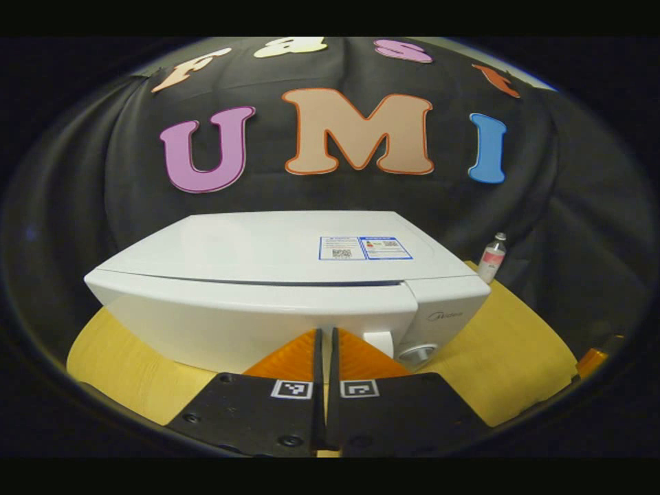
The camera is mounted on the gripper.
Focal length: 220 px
**Question:** What's the camera's distance to the spot at <338, 249>? I need it in centimeters. A rough figure will do.
**Answer:** 21 cm

**Question:** Distance of the spot at <277, 136> from the lens? I need it in centimeters. A rough figure will do.
**Answer:** 44 cm

**Question:** In this picture, how far from the camera is the spot at <464, 193>? I need it in centimeters. A rough figure will do.
**Answer:** 51 cm

**Question:** How far does the spot at <185, 207> lie from the point of view of this shot? I need it in centimeters. A rough figure will do.
**Answer:** 52 cm

**Question:** What distance is the spot at <394, 282> from the camera at? I need it in centimeters. A rough figure will do.
**Answer:** 16 cm

**Question:** camera to the spot at <234, 104> distance pls
I need it in centimeters. A rough figure will do.
**Answer:** 39 cm

**Question:** Work out how far the spot at <221, 308> is from the camera's viewpoint. I need it in centimeters. A rough figure will do.
**Answer:** 13 cm

